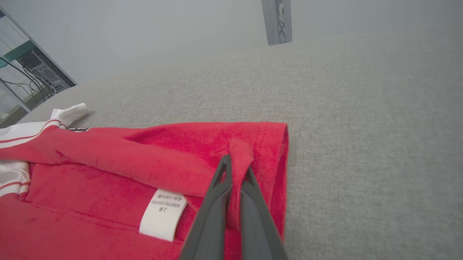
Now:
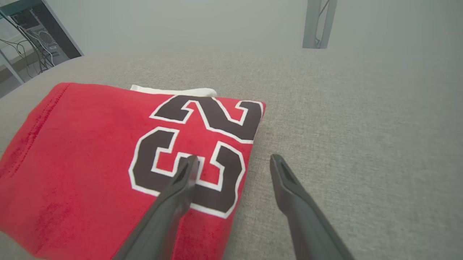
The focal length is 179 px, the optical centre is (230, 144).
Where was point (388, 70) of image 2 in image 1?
[301, 60]
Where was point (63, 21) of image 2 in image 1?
[56, 58]
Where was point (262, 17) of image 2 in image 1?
[223, 23]
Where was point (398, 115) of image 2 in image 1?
[287, 106]
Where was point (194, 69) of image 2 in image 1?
[138, 88]
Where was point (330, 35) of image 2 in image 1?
[292, 28]
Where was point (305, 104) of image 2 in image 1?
[208, 110]
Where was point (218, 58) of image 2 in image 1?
[162, 73]
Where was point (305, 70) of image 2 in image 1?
[225, 73]
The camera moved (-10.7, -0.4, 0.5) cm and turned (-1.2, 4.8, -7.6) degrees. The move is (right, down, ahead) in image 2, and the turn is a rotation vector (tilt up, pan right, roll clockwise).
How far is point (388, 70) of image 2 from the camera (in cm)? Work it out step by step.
In image 1: (301, 60)
Lens distortion: too large to triangulate
Depth ≈ 19.9 cm
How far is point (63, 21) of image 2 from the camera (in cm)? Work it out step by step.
In image 1: (56, 58)
Lens distortion: too large to triangulate
Depth ≈ 72.1 cm
